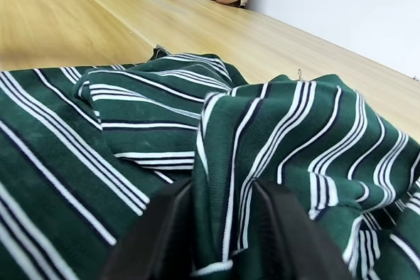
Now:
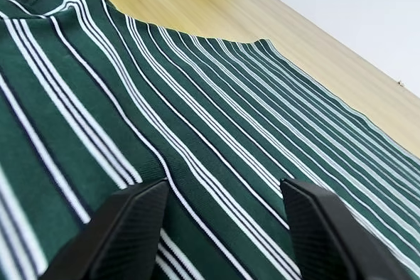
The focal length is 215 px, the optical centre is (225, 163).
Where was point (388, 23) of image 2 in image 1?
[389, 29]
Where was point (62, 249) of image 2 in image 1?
on the gripper
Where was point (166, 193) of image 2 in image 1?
on the gripper
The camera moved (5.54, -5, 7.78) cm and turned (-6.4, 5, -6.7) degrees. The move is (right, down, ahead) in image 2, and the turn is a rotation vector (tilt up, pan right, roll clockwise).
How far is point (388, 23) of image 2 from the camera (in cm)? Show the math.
Match in image 1: (389, 29)
Lens distortion: small
With the camera's turn undone = (389, 29) rotated by (6.4, -5, 6.7) degrees = (387, 23)
Disparity in x = 387 - 388 = -1 px, too small to triangulate
Estimated depth ≈ 55.9 cm
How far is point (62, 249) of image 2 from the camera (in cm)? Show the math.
Match in image 1: it moves with the camera, so can't triangulate
Estimated depth ≈ 5.6 cm
